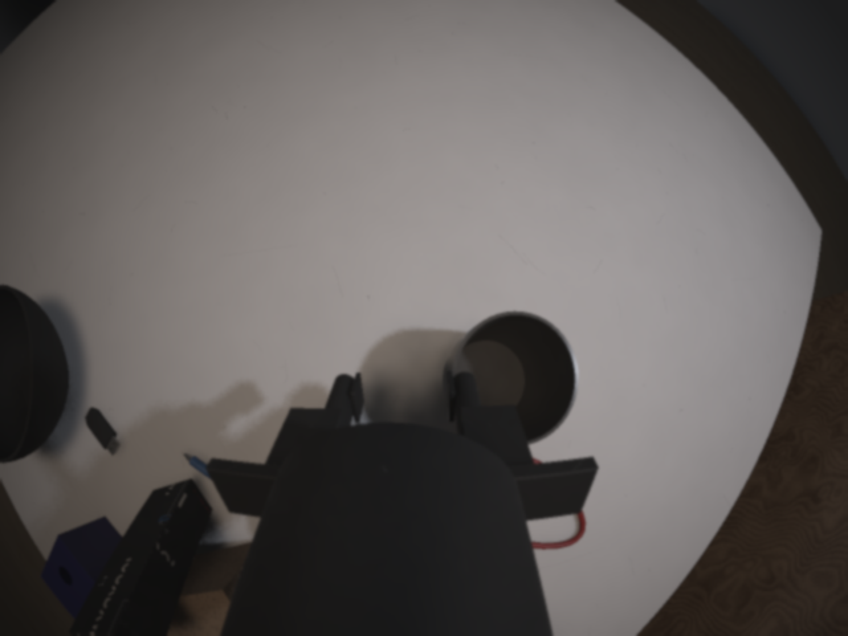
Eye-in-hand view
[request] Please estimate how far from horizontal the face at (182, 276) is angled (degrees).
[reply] 0
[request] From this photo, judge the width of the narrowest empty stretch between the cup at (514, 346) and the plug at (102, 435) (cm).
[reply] 26.1
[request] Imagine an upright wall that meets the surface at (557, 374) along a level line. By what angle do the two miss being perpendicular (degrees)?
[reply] 88
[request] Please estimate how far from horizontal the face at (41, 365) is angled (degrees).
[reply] 85
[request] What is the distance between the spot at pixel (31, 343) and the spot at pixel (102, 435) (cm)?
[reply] 9.4
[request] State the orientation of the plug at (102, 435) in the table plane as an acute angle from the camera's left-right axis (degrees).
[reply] 37
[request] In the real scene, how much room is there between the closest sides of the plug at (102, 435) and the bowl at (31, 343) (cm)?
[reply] 2.4
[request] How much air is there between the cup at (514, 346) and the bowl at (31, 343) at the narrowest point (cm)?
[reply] 29.5
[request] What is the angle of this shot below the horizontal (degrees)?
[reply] 78
